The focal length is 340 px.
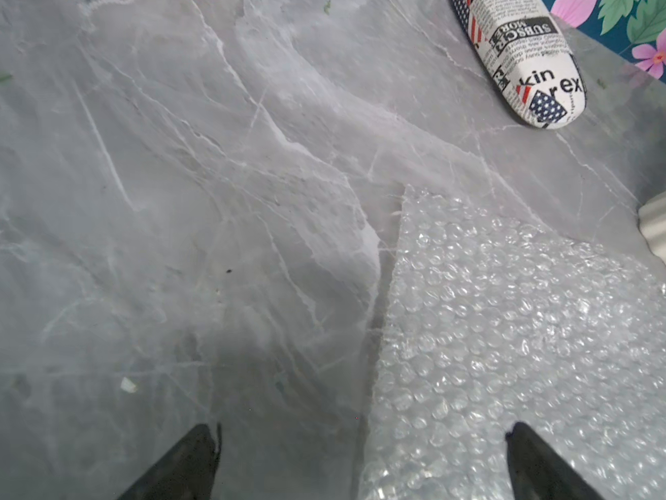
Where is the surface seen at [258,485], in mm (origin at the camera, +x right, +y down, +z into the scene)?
(-26, 79, 127)

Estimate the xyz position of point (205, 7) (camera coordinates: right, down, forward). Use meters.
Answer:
(-0.072, -0.131, 0.205)

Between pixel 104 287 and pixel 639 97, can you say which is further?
pixel 639 97

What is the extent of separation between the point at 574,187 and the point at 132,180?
0.893ft

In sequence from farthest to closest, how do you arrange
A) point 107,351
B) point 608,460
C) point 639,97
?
1. point 639,97
2. point 608,460
3. point 107,351

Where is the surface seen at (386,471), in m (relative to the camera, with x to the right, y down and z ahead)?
(0.022, 0.083, 0.136)

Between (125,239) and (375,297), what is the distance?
107 millimetres

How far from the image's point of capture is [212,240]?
15.5 centimetres

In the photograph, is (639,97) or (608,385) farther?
(639,97)

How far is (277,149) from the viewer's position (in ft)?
0.591

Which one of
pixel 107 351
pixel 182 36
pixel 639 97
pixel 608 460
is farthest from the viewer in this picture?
pixel 639 97

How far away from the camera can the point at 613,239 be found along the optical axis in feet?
0.724

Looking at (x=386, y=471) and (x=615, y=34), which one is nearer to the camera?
(x=386, y=471)

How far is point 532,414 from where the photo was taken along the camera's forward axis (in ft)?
0.515

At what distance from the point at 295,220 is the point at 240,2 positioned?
141 millimetres

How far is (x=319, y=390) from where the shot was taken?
0.465 ft

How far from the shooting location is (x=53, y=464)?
11.8 centimetres

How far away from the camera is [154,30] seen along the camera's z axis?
0.623 ft

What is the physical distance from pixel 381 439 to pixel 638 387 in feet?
0.528

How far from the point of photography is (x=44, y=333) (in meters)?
0.130

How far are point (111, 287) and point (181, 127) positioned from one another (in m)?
0.077

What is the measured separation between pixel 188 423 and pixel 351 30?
0.230 metres

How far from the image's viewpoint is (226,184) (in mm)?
166
